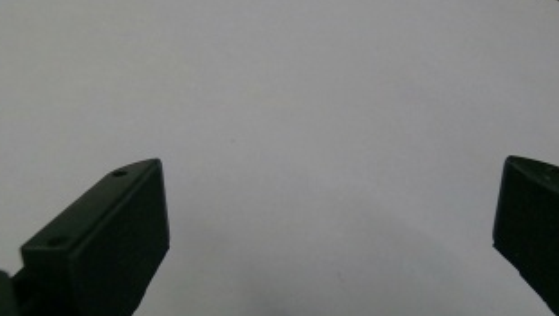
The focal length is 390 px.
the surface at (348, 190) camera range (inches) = 7.1
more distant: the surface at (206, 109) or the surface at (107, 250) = surface at (206, 109)
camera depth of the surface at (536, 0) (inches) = 13.4
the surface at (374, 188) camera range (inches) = 7.3
